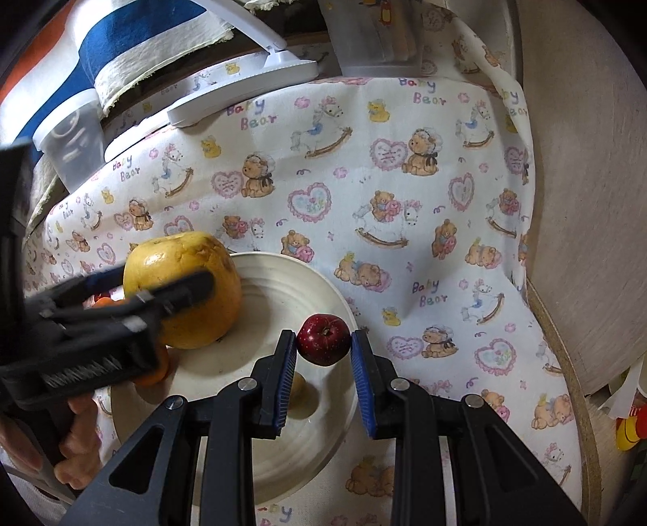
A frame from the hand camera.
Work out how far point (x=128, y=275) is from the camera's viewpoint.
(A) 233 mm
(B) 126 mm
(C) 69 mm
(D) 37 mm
B
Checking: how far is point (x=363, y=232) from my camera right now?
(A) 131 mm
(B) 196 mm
B
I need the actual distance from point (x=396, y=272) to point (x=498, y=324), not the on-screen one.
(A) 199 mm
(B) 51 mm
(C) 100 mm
C
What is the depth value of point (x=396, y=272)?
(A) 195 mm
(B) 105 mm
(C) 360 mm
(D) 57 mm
A
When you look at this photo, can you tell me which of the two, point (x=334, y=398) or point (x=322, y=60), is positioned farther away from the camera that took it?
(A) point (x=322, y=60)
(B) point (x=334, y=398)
A
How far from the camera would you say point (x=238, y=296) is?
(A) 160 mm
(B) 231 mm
A
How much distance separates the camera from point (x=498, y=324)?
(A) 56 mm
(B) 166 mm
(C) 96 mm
B
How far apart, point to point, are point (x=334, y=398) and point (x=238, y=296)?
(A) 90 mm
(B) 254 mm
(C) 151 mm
A
